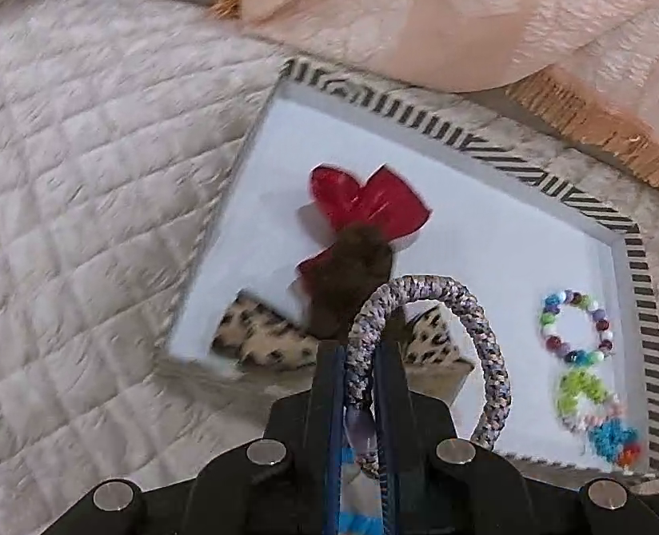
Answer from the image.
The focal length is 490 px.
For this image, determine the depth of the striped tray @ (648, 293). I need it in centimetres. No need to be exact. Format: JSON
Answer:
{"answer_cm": 34}
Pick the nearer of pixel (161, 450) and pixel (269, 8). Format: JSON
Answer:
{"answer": "pixel (161, 450)"}
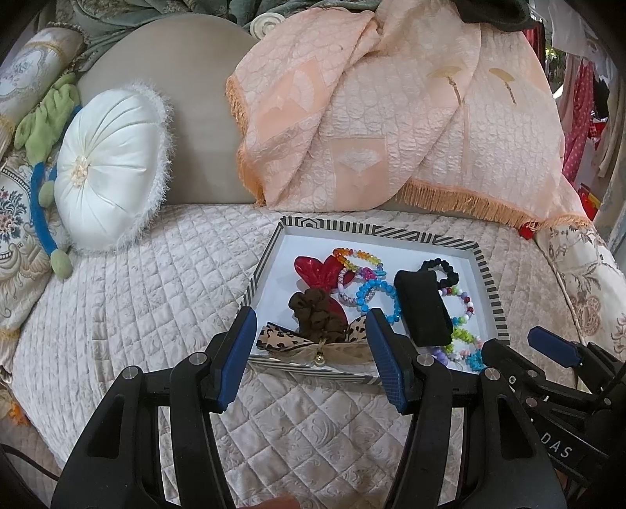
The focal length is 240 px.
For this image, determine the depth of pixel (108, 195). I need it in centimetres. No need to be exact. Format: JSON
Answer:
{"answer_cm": 33}
